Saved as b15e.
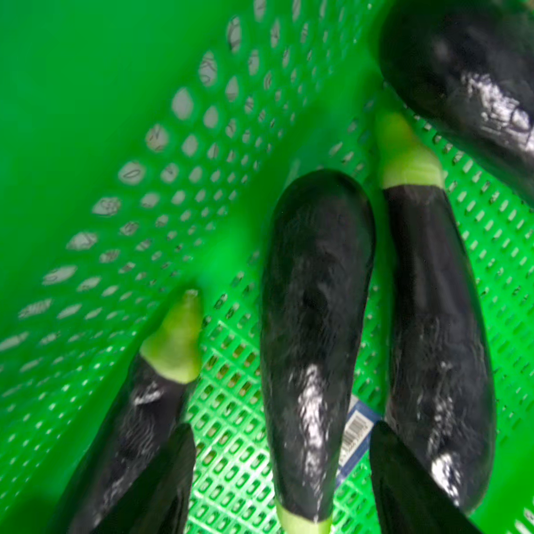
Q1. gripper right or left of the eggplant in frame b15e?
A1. left

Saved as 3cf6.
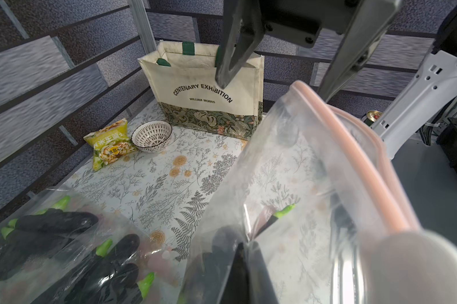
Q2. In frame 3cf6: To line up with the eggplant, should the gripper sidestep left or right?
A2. left

